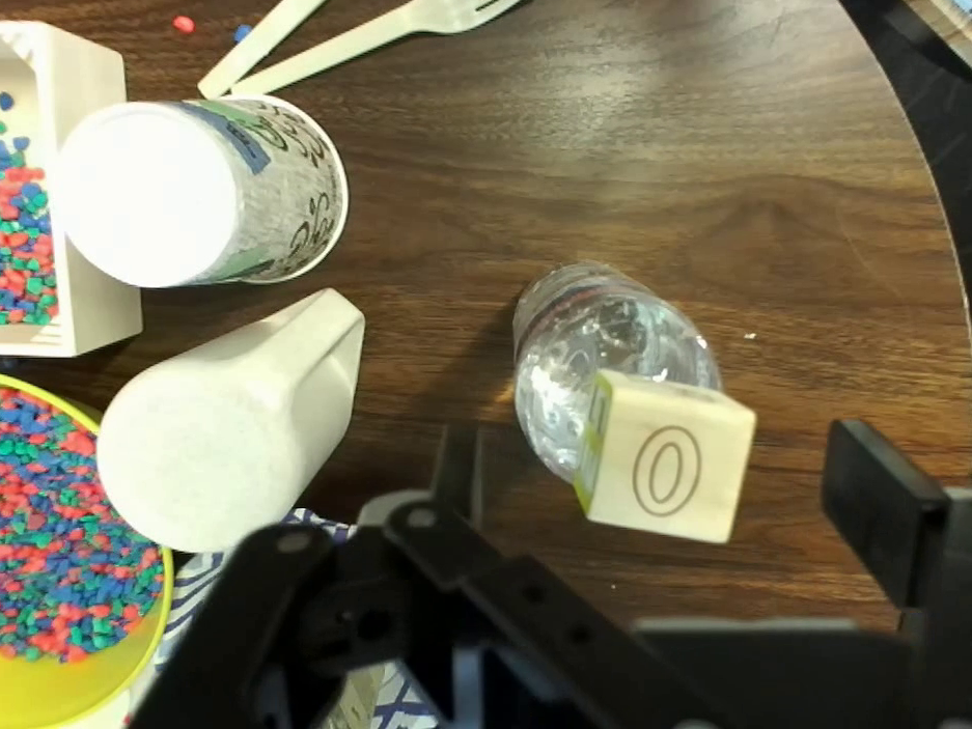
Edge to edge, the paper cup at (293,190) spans 2.6 inches.
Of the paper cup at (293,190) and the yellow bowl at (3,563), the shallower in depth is the paper cup.
